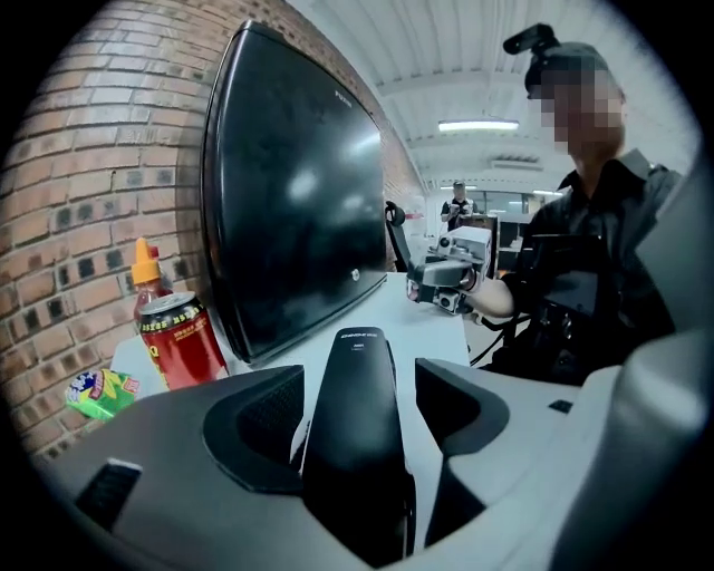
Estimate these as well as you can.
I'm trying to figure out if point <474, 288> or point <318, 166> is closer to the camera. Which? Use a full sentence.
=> Checking point <474, 288> against point <318, 166>, the one with less depth is point <318, 166>.
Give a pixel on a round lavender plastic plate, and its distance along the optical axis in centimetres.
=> I can't find the round lavender plastic plate in this picture.
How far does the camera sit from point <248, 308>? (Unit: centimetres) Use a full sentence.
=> Point <248, 308> sits 16.1 cm from the camera.
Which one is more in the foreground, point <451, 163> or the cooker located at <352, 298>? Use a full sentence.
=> I don't see any cooker in this image.
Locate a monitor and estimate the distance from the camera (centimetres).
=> <291, 191>, 18.6 cm
